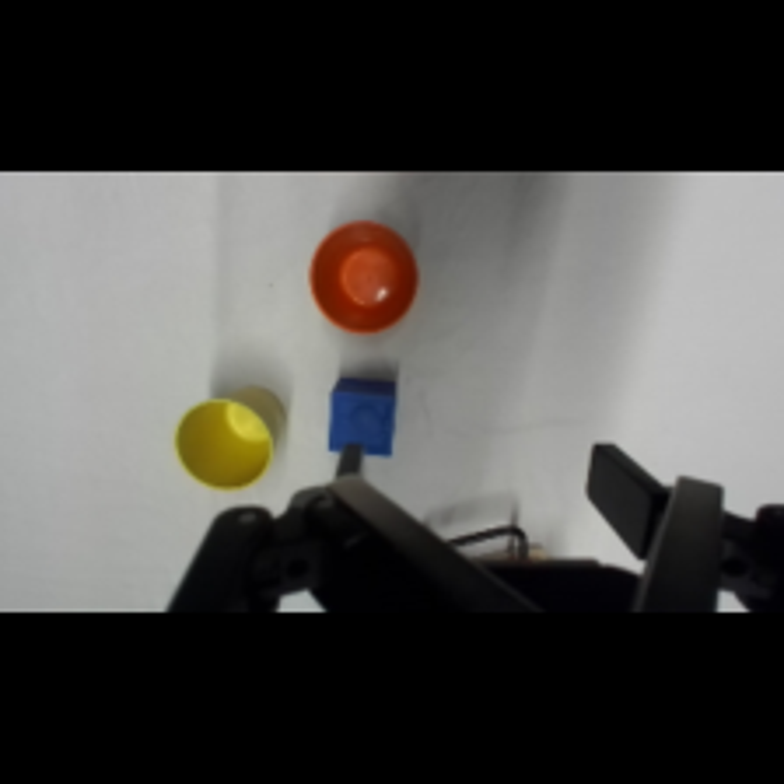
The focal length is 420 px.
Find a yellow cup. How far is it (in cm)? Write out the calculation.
Position in the image: (229, 442)
Endpoints: (214, 399), (255, 480)
Span in the image = √((255 − 214)² + (480 − 399)²) = 91 px
Actual span ≈ 8.5 cm
Distance = focal length × actual span / span in the image = 420 × 8.5 / 91 = 39.2 cm
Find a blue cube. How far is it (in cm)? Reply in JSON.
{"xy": [362, 411], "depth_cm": 37.7}
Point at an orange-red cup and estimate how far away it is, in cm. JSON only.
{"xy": [362, 274], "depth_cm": 38.6}
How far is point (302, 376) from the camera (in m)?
0.416
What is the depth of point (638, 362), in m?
0.415
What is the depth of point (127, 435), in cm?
43.0
